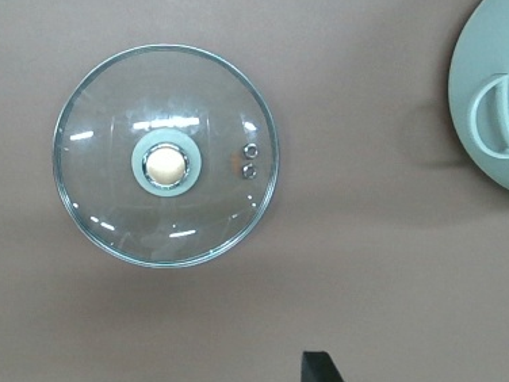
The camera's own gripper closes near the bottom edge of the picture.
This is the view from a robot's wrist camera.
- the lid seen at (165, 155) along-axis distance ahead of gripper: 361 millimeters
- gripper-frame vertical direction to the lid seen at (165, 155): up
